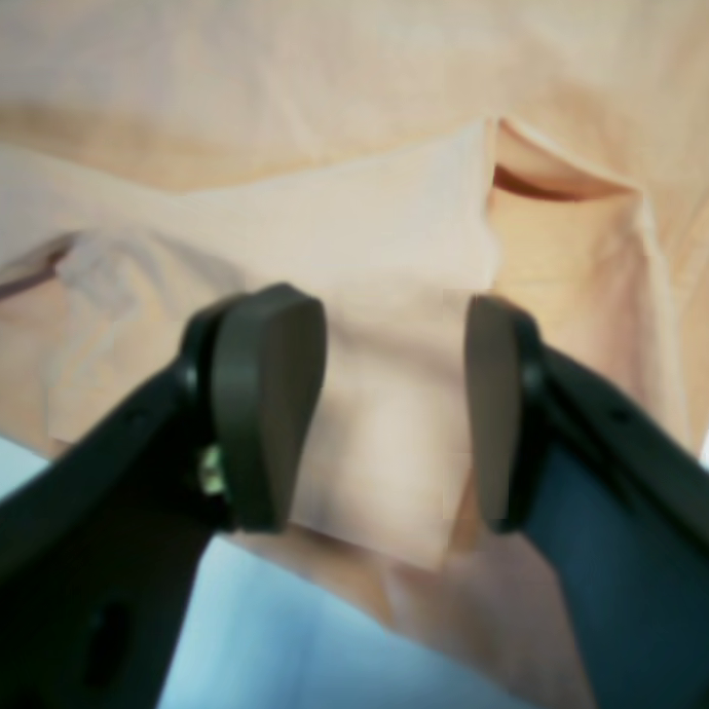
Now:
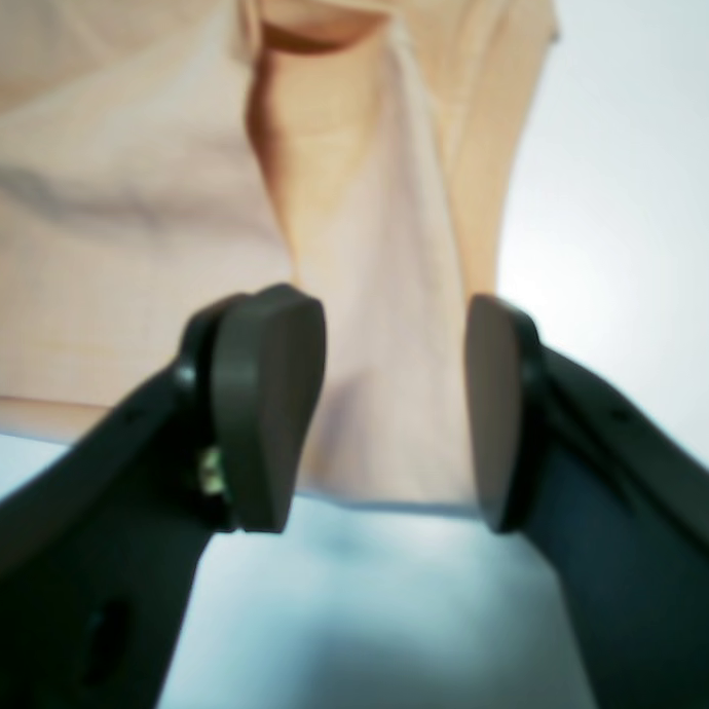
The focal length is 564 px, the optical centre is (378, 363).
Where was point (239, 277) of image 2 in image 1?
[425, 413]
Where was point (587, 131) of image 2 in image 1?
out of view
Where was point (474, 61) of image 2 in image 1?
[708, 247]
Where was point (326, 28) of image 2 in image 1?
[558, 182]
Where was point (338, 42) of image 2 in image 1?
[567, 194]
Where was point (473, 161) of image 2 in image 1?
[687, 348]
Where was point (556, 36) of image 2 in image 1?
out of view
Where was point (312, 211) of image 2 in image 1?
hidden
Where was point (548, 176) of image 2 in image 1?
out of view
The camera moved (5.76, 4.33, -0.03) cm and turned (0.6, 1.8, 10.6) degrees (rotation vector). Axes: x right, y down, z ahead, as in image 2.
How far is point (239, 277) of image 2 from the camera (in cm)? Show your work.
Match in image 1: (425, 413)
Lens distortion: small
With the camera's turn undone = (425, 413) rotated by (-0.6, -1.8, -10.6) degrees = (416, 411)
Disparity in x = 416 - 239 = 177 px
Pixels from centre = 416 - 378 = 38 px
Depth = (focal length · move right - pixels from centre · move ahead) / disparity = (564 · 5.76 - 38 · (-0.03)) / 177 = (3248.64 - (-1.14)) / 177 = 3249.78 / 177 = 18.4 cm
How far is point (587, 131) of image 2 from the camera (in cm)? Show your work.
Match in image 1: out of view, so can't triangulate
Depth ≈ 17.0 cm
